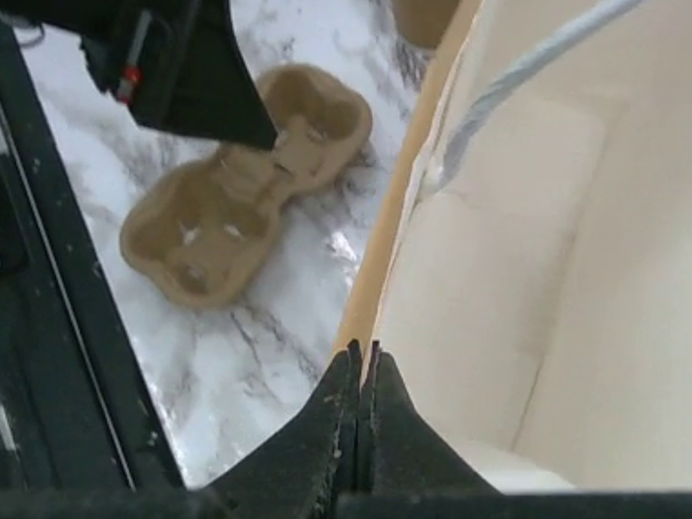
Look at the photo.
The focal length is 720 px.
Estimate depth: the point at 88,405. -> around 525 millimetres
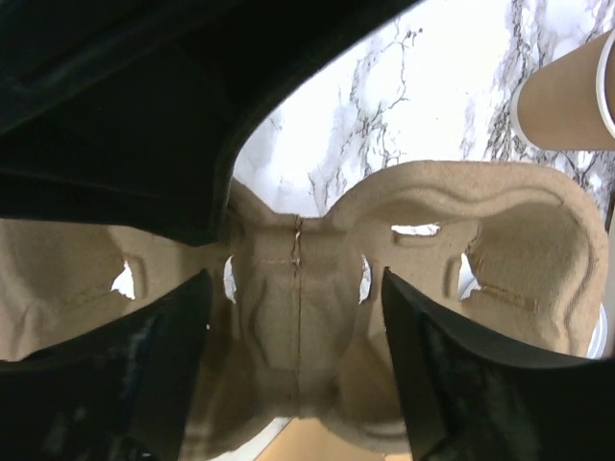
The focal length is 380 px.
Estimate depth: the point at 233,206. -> around 114 millimetres
